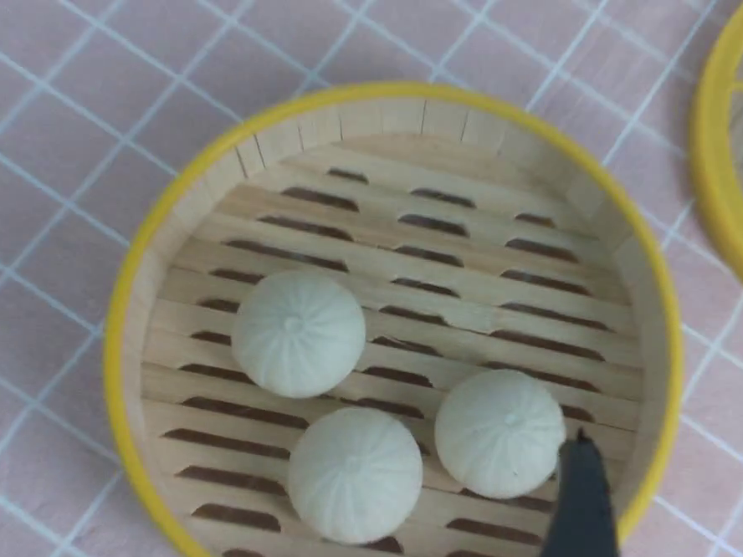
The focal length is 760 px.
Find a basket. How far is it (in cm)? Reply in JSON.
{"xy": [401, 186], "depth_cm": 33.8}
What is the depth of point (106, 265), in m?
0.35
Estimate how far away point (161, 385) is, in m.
0.30
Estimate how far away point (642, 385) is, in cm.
31.7
